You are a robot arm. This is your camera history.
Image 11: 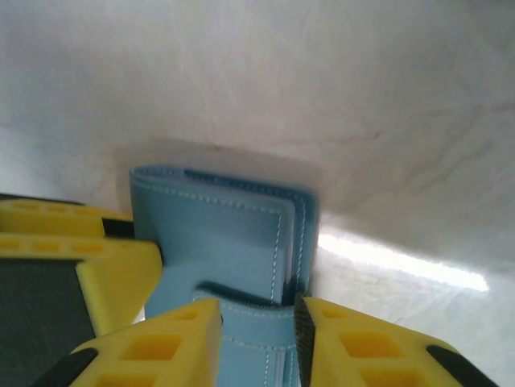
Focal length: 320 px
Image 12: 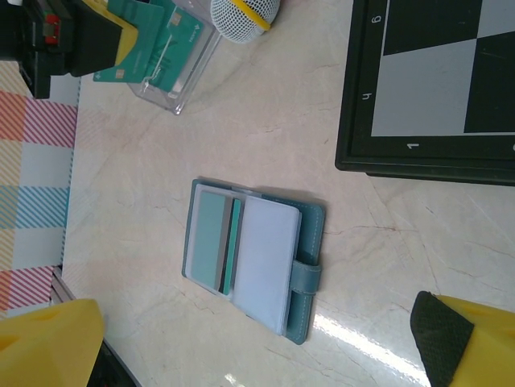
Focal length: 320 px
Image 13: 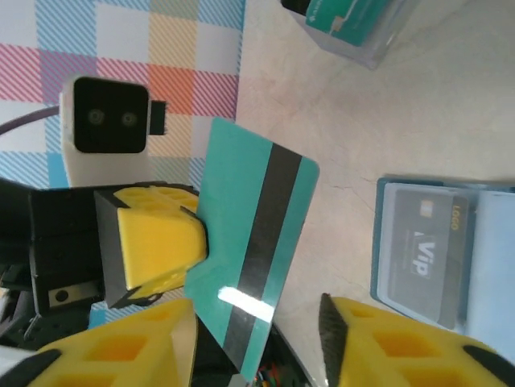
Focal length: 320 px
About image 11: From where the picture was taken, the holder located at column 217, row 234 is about 119 mm away.
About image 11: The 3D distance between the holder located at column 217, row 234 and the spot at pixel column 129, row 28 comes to 90 mm.
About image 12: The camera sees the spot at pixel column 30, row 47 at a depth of 219 mm.
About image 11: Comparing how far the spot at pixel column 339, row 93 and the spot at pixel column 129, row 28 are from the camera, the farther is the spot at pixel column 129, row 28.
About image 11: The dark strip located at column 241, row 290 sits 122 mm from the camera.
